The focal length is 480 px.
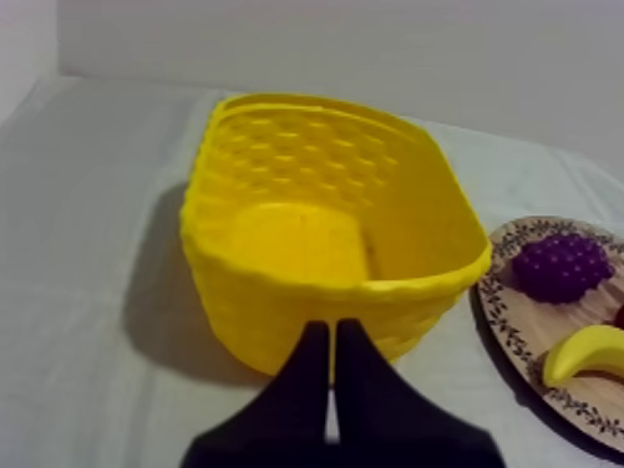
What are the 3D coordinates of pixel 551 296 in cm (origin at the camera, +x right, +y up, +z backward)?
(23.2, -6.1, -42.4)

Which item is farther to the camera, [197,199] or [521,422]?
[521,422]

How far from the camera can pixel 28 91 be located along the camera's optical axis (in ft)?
1.848

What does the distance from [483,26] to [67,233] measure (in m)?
0.609

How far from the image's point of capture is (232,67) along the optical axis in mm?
662

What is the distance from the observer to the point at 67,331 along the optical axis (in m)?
0.314

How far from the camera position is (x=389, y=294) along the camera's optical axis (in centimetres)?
24.3

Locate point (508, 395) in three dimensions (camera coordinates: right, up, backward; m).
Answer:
(0.155, -0.127, -0.343)

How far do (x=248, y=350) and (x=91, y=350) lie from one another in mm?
117

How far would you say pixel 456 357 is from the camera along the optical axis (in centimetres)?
36.6

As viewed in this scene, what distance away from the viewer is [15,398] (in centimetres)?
26.2

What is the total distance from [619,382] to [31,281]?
1.699 ft

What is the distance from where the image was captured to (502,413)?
0.327m

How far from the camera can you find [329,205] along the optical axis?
47.7cm

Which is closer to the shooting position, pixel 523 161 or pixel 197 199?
pixel 197 199

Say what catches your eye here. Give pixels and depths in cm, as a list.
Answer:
- banana (605, 356): 34.7 cm
- worktop (39, 311): 32.2 cm
- round wooden board (523, 331): 38.8 cm
- yellow basket (255, 318): 26.1 cm

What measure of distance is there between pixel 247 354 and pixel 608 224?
54.9cm

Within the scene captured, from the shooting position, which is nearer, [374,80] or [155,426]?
[155,426]
